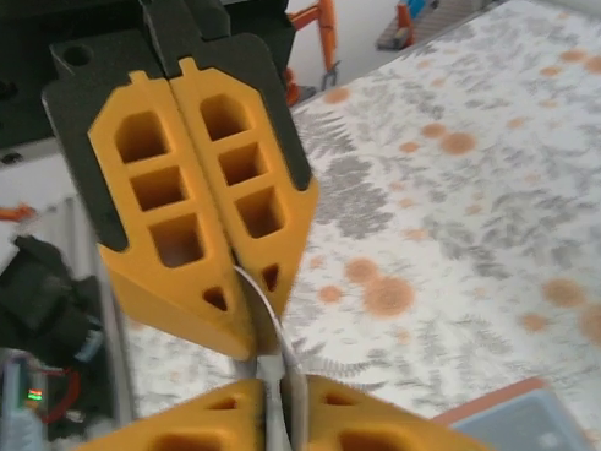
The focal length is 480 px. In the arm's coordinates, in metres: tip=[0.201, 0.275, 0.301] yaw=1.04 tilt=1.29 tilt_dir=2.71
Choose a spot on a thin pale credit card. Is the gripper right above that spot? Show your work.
Thin pale credit card: pixel (271, 327)
Spot straight below the gripper: below the image
Error right in the image ≈ -0.002 m
Error up in the image ≈ 0.016 m
Image right, in the arm's axes = (cos(yaw), sin(yaw)) = (cos(1.04), sin(1.04)) = (0.506, 0.862)
Image up, in the arm's axes = (-sin(yaw), cos(yaw)) = (-0.862, 0.506)
Move = error right × image right + error up × image up = -0.002 × (0.506, 0.862) + 0.016 × (-0.862, 0.506) = (-0.015, 0.006) m
New position = tip + move = (0.201, 0.275) + (-0.015, 0.006) = (0.186, 0.281) m
Length of the move = √((-0.015)² + 0.006²) = 0.016 m
Lined up (within 0.02 m)? 0.016 < 0.02, so yes
